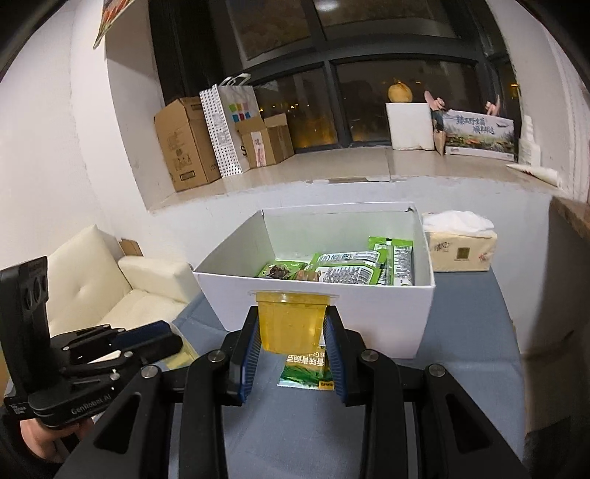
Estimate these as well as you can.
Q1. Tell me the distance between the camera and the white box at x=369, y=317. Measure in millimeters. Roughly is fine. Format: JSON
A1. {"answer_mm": 208}

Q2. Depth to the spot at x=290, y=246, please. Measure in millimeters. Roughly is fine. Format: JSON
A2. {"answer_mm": 459}

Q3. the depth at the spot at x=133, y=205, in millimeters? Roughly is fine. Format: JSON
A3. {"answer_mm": 838}

